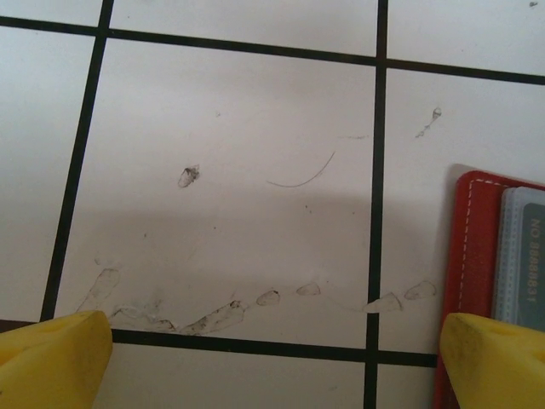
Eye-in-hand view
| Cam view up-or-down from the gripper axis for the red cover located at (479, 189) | Up. |
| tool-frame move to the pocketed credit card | Right: 3 inches, up: 0 inches, forward: 0 inches. |
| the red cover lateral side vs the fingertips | Right. |
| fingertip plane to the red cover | 1 inch. |
